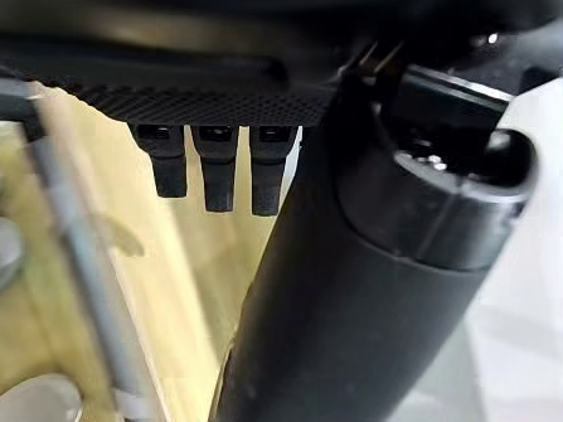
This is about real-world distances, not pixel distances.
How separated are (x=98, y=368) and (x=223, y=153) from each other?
575 mm

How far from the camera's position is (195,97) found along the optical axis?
0.067 metres

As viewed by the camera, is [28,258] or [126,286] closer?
[126,286]

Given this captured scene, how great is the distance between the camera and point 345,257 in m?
0.060

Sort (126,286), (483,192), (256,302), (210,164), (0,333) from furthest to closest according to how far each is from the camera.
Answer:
(0,333), (126,286), (210,164), (256,302), (483,192)

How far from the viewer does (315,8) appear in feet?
0.155

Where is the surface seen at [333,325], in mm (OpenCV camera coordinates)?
(9, 20, 67)

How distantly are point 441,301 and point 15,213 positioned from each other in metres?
0.643

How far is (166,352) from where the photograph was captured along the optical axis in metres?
0.290

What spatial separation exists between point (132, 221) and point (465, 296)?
256mm

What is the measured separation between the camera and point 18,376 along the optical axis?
1.659 ft

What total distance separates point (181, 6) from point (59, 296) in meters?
0.630

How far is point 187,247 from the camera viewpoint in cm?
35.9

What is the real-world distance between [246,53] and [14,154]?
61.5cm

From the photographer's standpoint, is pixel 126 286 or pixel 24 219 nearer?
pixel 126 286

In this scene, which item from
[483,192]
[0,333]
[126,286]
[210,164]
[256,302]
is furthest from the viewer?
[0,333]

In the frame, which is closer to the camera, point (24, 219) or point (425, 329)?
point (425, 329)

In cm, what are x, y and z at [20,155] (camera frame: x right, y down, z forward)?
(-37.8, -8.0, 53.2)

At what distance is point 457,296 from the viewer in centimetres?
6.3

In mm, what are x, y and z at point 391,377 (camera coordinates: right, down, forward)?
(20, 31, 72)

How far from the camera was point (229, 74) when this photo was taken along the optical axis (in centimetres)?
5.8

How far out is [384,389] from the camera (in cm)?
7.4

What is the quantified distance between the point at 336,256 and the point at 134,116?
51mm
